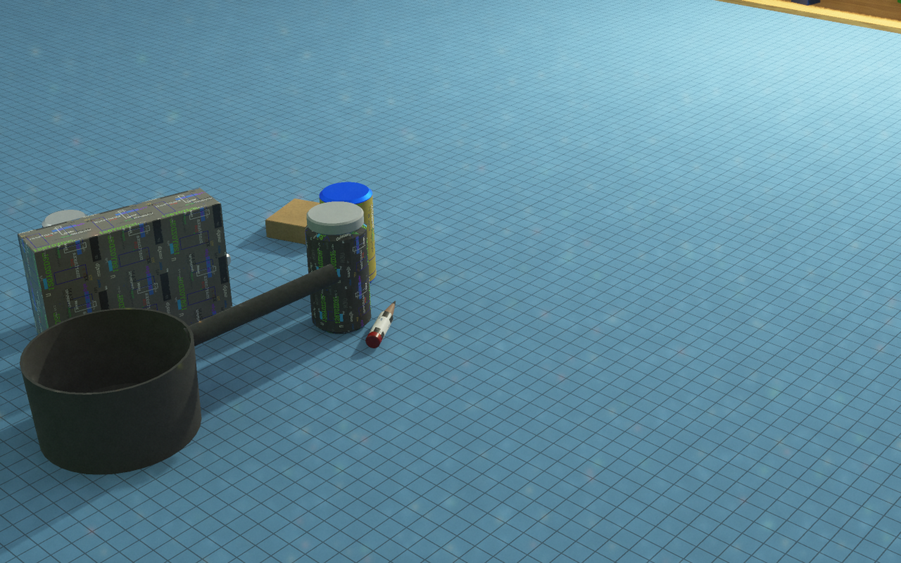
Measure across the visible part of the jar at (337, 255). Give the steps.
True size: about 15.5 cm
Edge pixels: (333, 201), (343, 333)
Size in pixels = sqrt((343 - 333)^2 + (333 - 201)^2) = 132 px
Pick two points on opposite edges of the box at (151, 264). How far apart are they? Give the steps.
True size: about 22.1 cm
Edge pixels: (28, 289), (225, 250)
Size in pixels = sqrt((225 - 28)^2 + (289 - 250)^2) = 201 px
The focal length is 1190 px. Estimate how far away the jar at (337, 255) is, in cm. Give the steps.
Distance = focal length * true size / size in pixels = 1190 * 15.5 / 132 = 139.7 cm
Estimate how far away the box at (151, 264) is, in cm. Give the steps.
Distance = focal length * true size / size in pixels = 1190 * 22.1 / 201 = 130.8 cm
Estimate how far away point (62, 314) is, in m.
1.301
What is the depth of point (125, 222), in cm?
132.0
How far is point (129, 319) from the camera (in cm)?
127.8
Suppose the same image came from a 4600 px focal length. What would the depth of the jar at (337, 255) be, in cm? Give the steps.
Distance = focal length * true size / size in pixels = 4600 * 15.5 / 132 = 540.2 cm
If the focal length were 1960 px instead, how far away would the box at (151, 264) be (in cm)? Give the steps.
Distance = focal length * true size / size in pixels = 1960 * 22.1 / 201 = 215.5 cm
